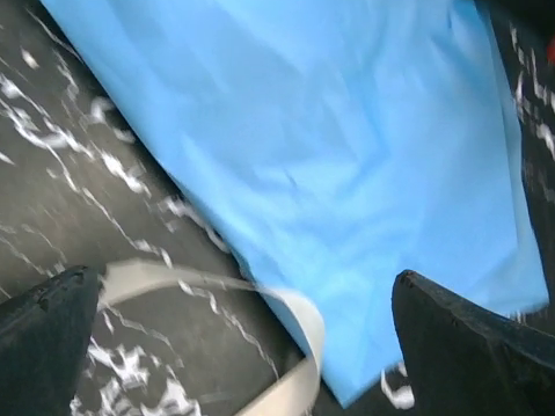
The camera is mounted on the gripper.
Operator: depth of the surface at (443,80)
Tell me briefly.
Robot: About 31.1 centimeters.
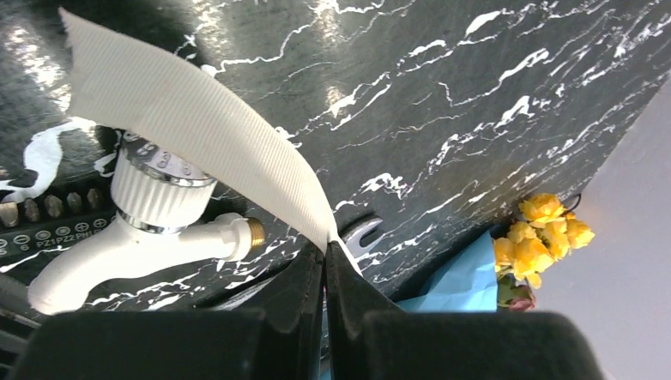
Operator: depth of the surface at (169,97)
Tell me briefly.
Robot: About 11.5 centimeters.
